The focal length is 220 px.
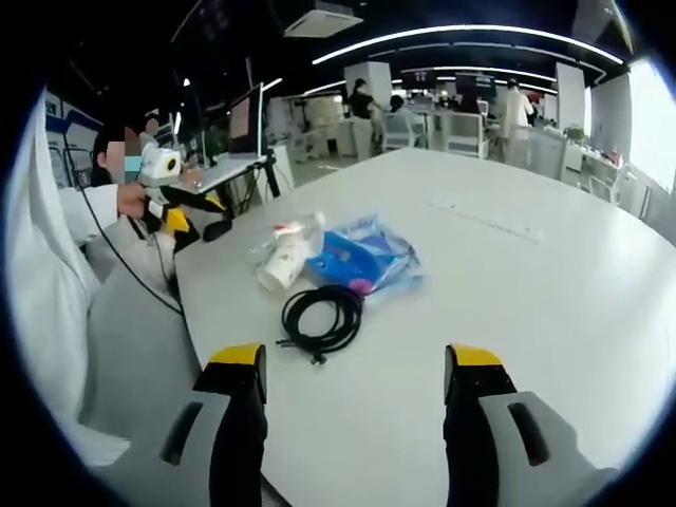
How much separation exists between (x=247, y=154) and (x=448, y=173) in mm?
693

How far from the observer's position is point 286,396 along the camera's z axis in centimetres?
20.2

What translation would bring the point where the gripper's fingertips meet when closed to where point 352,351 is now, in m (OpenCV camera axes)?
(-0.009, 0.070, 0.119)

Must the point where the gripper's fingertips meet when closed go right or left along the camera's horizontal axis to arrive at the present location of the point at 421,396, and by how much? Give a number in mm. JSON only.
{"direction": "right", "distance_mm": 63}

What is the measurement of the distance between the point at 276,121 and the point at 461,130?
4.16m

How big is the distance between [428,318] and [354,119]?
12.491ft

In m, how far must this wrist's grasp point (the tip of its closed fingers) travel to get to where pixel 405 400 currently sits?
0.13

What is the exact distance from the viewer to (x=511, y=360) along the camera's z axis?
0.19 metres

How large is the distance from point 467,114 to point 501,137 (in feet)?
1.84

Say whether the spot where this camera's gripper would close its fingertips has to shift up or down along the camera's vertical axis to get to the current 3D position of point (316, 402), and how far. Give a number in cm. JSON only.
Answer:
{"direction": "down", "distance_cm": 11.3}

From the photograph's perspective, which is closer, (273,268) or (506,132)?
(273,268)

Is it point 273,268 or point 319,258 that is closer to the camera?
point 273,268

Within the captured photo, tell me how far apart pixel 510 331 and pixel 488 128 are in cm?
303.8

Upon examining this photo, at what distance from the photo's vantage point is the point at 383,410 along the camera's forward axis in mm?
181

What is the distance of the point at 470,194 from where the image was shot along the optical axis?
547 mm

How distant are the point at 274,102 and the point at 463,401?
19.172 ft

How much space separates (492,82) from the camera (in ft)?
6.68

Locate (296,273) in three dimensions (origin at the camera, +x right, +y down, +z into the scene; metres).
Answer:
(-0.085, 0.041, 0.339)

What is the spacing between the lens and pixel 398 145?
2.78 meters

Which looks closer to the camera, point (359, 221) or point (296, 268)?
point (296, 268)

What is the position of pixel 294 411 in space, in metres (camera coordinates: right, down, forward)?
(-0.061, 0.178, 0.187)

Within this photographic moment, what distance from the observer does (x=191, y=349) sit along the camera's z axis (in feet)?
0.91

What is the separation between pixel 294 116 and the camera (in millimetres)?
4613

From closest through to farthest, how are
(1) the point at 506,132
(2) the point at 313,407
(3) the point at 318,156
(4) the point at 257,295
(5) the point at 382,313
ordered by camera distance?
(2) the point at 313,407 → (5) the point at 382,313 → (4) the point at 257,295 → (1) the point at 506,132 → (3) the point at 318,156

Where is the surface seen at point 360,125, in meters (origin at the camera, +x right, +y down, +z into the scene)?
(0.166, -2.016, 3.322)

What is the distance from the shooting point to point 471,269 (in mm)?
324

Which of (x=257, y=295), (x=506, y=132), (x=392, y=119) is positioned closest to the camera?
(x=257, y=295)
